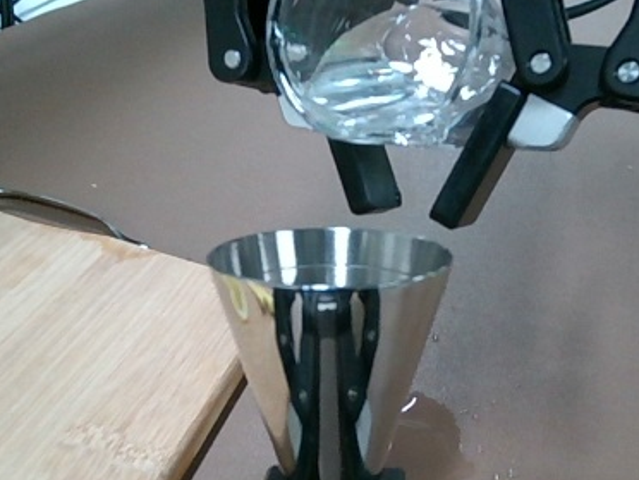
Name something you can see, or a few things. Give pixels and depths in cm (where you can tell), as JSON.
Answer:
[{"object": "beaker", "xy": [378, 40]}, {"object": "jigger", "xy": [328, 334], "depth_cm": 11.2}]

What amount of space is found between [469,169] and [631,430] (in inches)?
5.87

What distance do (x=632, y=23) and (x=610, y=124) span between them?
38.5 centimetres

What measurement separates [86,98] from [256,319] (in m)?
0.361

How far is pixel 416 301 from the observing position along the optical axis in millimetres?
118

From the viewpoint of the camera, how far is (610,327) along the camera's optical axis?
1.013 ft

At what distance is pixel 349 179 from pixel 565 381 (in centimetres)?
14.1

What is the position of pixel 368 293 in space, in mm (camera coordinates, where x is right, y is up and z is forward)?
(8, -9, 112)

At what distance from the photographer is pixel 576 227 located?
14.89 inches

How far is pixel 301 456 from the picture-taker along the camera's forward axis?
12.3cm

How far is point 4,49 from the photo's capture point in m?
0.481

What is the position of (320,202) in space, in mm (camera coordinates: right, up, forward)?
(1, 21, 368)

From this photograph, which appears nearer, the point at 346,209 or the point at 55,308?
the point at 55,308

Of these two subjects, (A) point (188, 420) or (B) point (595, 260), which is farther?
(B) point (595, 260)

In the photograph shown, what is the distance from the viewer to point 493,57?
175 mm

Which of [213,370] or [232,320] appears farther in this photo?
[213,370]

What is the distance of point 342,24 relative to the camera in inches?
7.22

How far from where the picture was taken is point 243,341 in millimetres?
122
